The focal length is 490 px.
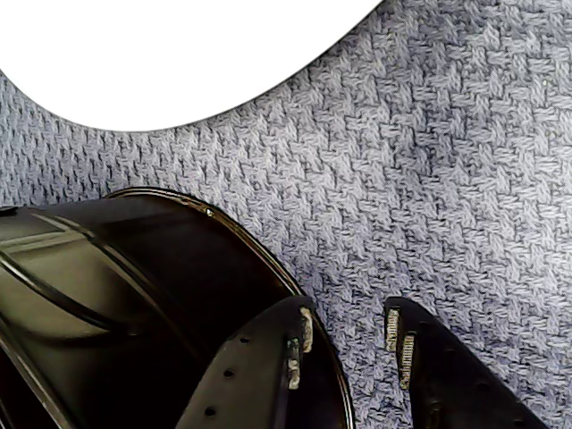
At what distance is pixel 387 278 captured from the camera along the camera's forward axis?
0.453ft

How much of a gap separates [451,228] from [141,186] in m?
0.12

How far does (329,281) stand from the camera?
14.9cm

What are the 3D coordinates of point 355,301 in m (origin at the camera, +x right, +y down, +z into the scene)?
(0.010, 0.027, 0.146)

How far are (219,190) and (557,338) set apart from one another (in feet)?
0.38

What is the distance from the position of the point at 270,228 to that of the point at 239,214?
0.49 inches

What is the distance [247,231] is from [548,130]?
10.0cm

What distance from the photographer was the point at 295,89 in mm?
138

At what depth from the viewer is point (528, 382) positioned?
12.1 centimetres

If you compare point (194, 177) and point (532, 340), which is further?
point (194, 177)

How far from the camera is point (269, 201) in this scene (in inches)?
6.01

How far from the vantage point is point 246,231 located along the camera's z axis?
0.16 meters

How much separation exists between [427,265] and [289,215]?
4.5 centimetres

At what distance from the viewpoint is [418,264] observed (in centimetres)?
13.2

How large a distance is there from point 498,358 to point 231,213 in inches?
3.82

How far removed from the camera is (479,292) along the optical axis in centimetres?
12.4

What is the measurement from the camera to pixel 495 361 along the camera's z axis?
0.411 ft

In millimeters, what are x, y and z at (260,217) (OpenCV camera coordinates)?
(-19, 2, 156)

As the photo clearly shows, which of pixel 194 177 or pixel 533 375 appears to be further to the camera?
pixel 194 177

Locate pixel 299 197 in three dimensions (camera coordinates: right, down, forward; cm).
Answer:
(-0.6, -0.4, 14.6)
